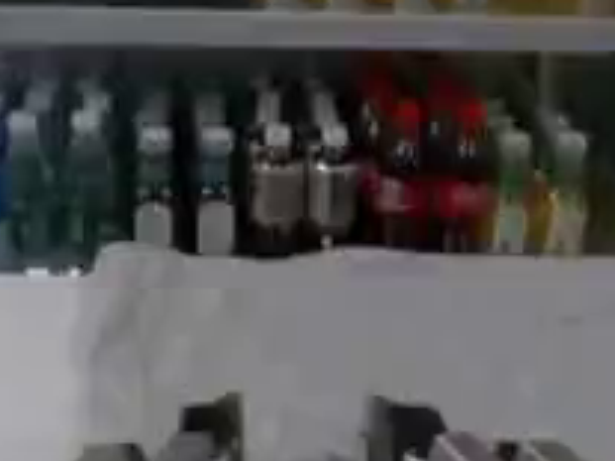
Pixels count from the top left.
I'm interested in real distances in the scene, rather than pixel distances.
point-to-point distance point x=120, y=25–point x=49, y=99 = 6.5 inches
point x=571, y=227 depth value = 48.5 inches
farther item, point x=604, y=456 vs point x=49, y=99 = Point x=49, y=99
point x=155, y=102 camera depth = 48.9 inches
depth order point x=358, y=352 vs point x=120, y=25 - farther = Point x=120, y=25
